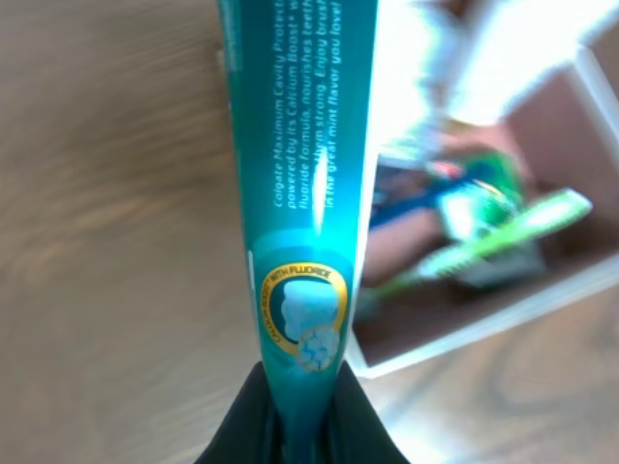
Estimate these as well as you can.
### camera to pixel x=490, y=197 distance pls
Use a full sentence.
The depth of pixel x=490, y=197 is 302mm.

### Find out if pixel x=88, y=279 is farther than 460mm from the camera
no

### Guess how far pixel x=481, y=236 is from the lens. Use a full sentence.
The distance from the camera to pixel x=481, y=236 is 297mm.

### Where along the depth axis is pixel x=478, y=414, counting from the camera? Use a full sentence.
Pixel x=478, y=414 lies at roughly 306mm from the camera.

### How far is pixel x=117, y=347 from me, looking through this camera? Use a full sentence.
The distance between the lens and pixel x=117, y=347 is 292mm.

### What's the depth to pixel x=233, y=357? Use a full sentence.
Pixel x=233, y=357 is at a depth of 298mm.

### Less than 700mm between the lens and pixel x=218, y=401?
yes

